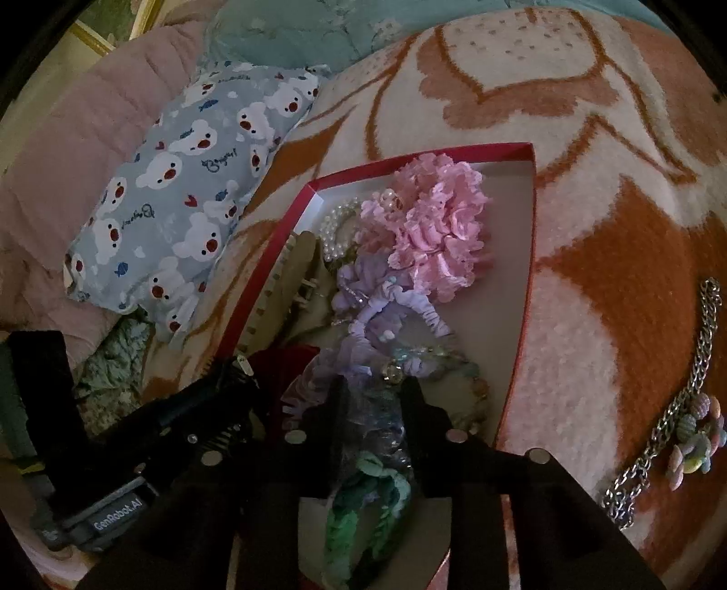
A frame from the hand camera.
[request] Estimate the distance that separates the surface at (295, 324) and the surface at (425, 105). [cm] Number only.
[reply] 26.2
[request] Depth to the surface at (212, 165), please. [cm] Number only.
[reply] 31.5
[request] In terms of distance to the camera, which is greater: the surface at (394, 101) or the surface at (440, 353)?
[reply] surface at (394, 101)
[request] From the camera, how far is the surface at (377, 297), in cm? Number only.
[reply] 15.0
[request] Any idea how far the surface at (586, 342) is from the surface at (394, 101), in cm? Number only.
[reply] 32.5
